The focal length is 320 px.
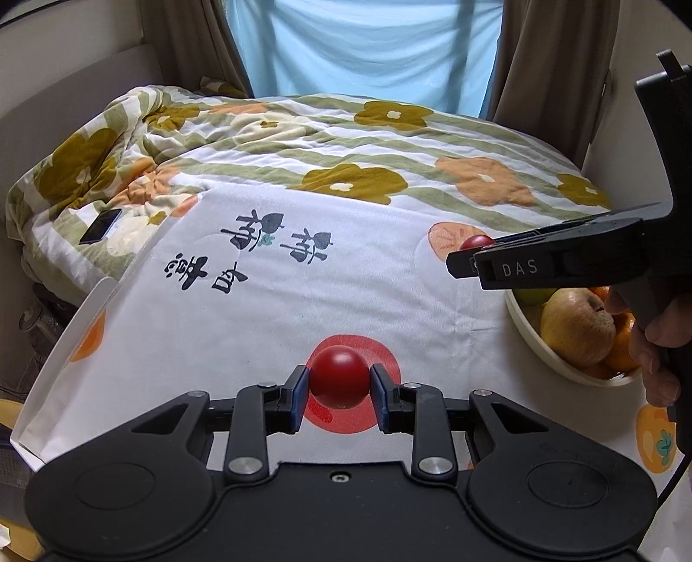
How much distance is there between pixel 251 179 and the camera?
76.7 cm

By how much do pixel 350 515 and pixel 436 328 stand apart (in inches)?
9.37

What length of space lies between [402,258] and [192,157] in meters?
0.859

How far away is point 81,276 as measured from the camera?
56.7cm

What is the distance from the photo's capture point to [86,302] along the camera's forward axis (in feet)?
0.767

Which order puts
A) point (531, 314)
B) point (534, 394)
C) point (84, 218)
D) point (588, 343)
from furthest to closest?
1. point (84, 218)
2. point (531, 314)
3. point (534, 394)
4. point (588, 343)

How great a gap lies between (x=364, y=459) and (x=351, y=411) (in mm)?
38

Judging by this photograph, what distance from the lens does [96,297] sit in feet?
0.806

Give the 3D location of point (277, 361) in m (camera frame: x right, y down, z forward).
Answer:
(-0.050, 0.049, 0.251)

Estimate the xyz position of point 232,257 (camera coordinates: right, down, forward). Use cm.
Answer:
(-11.3, -4.4, 32.2)

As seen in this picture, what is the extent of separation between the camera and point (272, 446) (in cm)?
20.8

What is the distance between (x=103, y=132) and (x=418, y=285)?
97.7cm

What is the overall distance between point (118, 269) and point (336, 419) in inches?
23.32

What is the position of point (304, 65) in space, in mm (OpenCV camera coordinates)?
(-176, -1153, 1273)

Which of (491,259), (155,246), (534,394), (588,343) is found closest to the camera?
(491,259)

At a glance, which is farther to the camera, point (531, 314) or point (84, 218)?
point (84, 218)

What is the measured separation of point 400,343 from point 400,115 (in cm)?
104.9

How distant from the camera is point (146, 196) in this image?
74.2 cm

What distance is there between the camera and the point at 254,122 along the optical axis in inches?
37.67

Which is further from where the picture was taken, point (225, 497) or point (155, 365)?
point (155, 365)

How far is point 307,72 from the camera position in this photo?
4.270ft

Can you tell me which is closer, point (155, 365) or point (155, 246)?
point (155, 365)

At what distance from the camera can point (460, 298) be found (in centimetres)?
29.4
